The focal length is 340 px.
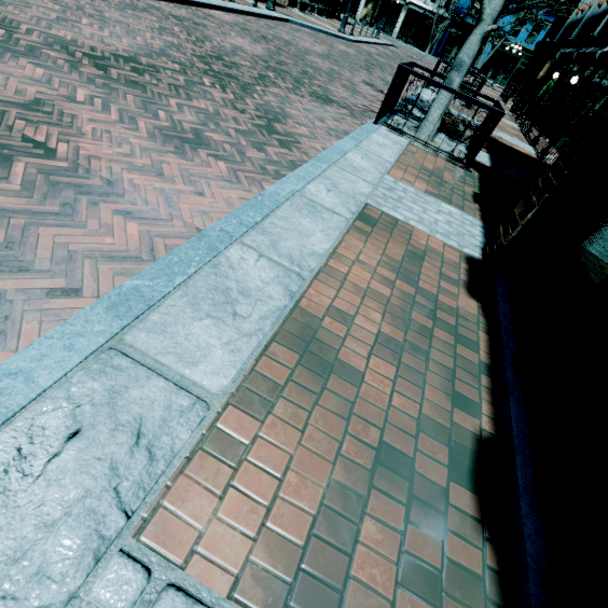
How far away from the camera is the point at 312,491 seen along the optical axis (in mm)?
1535

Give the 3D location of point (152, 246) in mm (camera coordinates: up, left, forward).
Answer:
(423, 1115, 2523)

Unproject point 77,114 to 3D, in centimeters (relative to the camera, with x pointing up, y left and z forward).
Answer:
(196, 235, 356)

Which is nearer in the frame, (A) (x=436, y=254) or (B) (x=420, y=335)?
(B) (x=420, y=335)

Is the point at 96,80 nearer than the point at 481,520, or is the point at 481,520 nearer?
the point at 481,520

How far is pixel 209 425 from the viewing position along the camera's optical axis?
160 cm

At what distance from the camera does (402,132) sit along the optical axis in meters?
7.24

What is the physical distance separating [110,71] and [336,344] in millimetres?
5117

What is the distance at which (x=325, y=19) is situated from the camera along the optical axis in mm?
24900

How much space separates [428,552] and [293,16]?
23968mm

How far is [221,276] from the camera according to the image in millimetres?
2319

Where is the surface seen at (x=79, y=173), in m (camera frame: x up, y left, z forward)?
(1.09, 1.88, 2.86)

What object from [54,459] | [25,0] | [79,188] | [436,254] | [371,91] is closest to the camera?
[54,459]

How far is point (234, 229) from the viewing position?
2.75m

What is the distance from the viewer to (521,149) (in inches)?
441

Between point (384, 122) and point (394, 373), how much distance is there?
6716 millimetres

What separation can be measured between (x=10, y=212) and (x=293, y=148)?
3586 millimetres

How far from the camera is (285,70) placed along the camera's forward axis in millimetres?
8598

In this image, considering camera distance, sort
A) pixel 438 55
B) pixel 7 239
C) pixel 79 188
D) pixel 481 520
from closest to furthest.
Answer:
pixel 481 520 < pixel 7 239 < pixel 79 188 < pixel 438 55

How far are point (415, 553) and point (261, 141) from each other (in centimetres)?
472

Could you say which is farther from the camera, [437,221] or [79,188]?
[437,221]

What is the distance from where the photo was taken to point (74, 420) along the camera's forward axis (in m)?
1.40

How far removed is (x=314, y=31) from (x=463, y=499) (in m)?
21.9
